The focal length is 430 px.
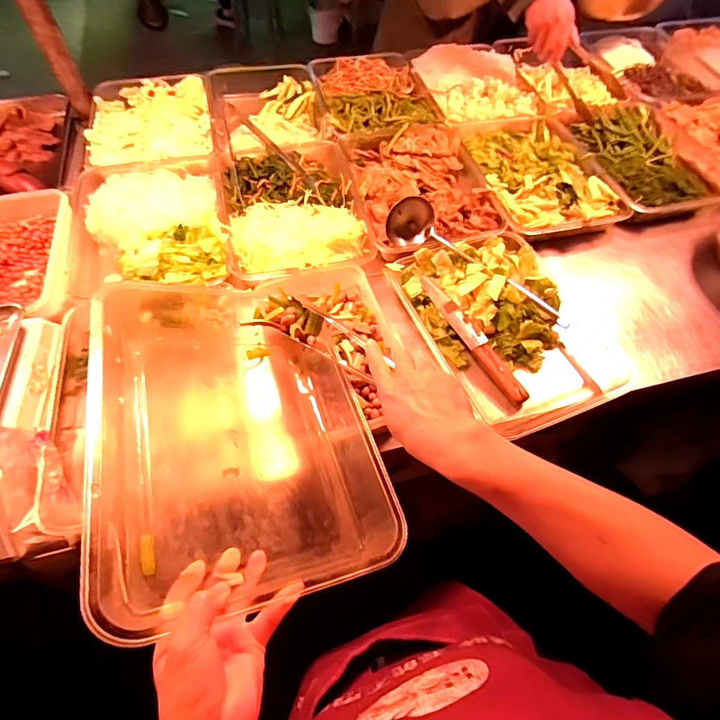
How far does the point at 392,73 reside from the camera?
39.60 inches

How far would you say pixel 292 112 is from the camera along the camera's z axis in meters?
0.988

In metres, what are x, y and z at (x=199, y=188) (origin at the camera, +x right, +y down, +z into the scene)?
(-0.310, -0.330, 0.825)

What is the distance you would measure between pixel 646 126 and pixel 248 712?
3.918 ft

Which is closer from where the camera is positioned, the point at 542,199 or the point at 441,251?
the point at 441,251

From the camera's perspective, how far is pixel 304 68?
1.025 metres

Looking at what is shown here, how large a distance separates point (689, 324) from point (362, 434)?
61.0 centimetres

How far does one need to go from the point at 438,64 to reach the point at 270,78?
1.324 ft

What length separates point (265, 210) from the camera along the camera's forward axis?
784mm

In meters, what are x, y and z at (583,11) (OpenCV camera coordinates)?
(0.524, -0.816, 1.004)

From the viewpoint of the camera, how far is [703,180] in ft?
2.766

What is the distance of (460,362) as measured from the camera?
2.212 ft

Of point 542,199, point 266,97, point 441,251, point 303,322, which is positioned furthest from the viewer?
point 266,97

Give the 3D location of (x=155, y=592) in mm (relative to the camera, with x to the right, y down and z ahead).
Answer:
(-167, 191, 352)

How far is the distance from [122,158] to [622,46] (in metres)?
1.199

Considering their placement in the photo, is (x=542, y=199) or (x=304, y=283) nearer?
(x=304, y=283)

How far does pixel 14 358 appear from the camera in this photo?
1.814 ft

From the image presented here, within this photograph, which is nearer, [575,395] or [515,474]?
[515,474]

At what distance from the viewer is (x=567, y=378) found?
2.255 ft

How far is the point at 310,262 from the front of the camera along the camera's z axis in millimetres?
725

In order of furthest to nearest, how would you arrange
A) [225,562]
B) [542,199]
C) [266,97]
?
[266,97], [542,199], [225,562]

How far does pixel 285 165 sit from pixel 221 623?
2.532 ft

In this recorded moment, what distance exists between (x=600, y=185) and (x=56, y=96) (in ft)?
3.849
